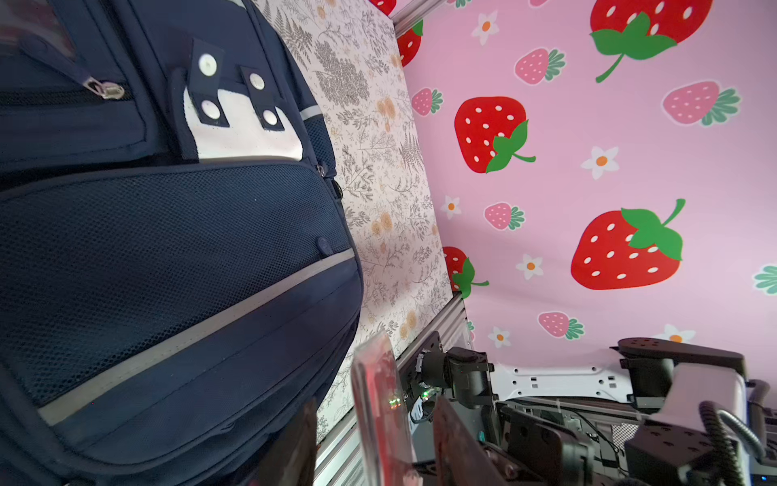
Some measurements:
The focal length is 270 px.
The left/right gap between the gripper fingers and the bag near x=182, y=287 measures 4.9 inches left.
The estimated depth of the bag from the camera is 7.0 inches.
